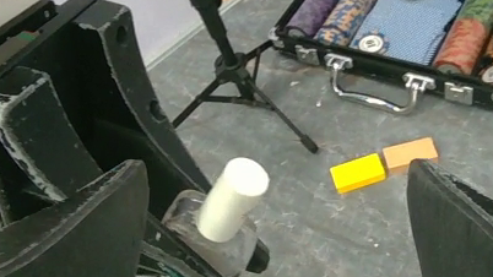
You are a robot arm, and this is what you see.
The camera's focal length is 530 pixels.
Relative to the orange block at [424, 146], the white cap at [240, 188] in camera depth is closer.
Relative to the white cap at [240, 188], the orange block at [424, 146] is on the right in the image.
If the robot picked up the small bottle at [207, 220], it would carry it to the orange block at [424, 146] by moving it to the right in the frame.
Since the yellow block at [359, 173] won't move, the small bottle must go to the right in the image to meet it.
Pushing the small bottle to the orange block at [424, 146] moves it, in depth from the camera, farther
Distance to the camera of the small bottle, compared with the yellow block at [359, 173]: closer.
